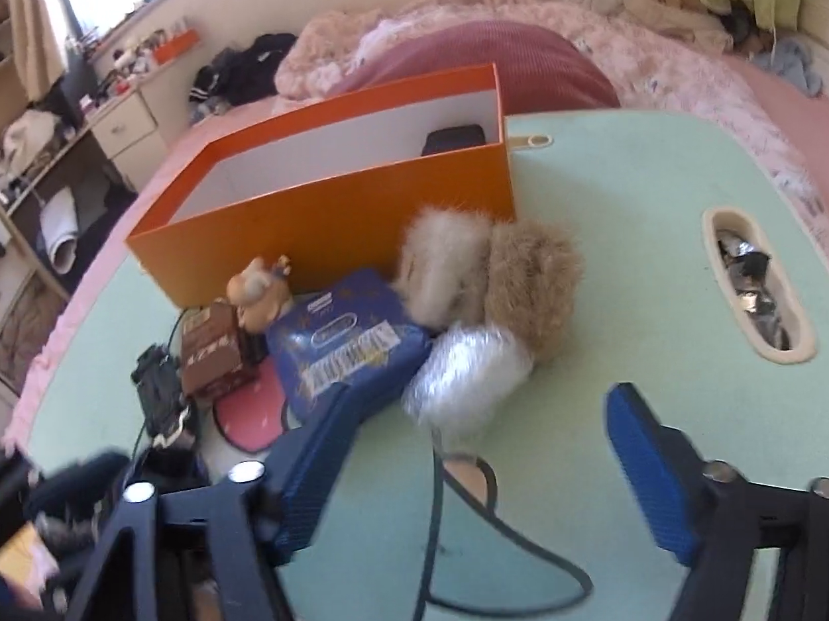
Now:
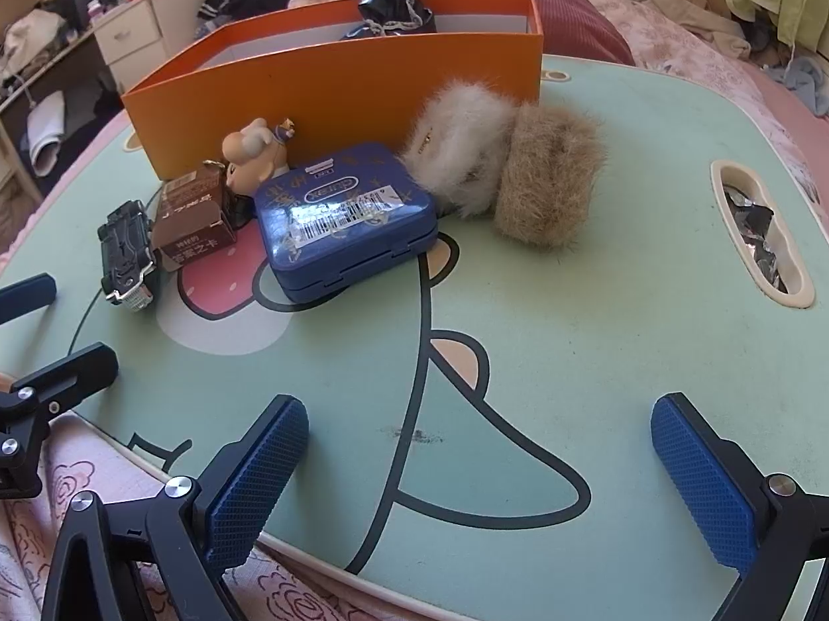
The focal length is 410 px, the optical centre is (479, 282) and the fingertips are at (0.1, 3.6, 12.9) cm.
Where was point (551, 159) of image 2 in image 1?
[529, 283]
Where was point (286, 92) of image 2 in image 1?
[275, 229]
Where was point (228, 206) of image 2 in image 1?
[245, 342]
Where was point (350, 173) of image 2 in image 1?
[348, 309]
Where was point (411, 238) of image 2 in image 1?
[412, 370]
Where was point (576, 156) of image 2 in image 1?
[553, 275]
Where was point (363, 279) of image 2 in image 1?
[377, 411]
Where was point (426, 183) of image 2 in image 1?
[417, 317]
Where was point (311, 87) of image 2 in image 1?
[297, 223]
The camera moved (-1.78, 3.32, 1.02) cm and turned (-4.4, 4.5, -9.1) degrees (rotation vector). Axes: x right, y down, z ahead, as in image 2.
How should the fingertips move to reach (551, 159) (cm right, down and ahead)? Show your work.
Match in image 1: (529, 283)
Lens distortion: small
Corrected for the turn = (529, 283) rotated by (4.4, -4.5, 9.1) degrees = (498, 257)
Shift in y = 257 − 159 = 98 px
Pixels from centre = 257 − 282 = -25 px
Depth = (focal length × move down − pixels from centre × move ahead) ÷ shift = (410 × 3.32 − (-25) × 1.02) ÷ 98 = (1361.2 − (-25.5)) ÷ 98 = 1386.7 ÷ 98 = 14.2 cm
Right of the camera ≈ 2.6 cm
Down from the camera ≈ -4.4 cm
Offset = (right, down, depth) − fingertips = (2.6, -4.4, 14.2) − (0.1, 3.6, 12.9) = (2.5, -8.0, 1.3) cm
Between the fingers? no
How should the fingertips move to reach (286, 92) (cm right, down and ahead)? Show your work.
Match in image 1: (275, 229)
Lens distortion: too large to triangulate
Estimated depth ≈ 15.8 cm
Right of the camera ≈ -8.8 cm
Down from the camera ≈ -8.7 cm
Offset = (right, down, depth) − fingertips = (-8.8, -8.7, 15.8) − (0.1, 3.6, 12.9) = (-8.9, -12.3, 2.9) cm
Between the fingers? no
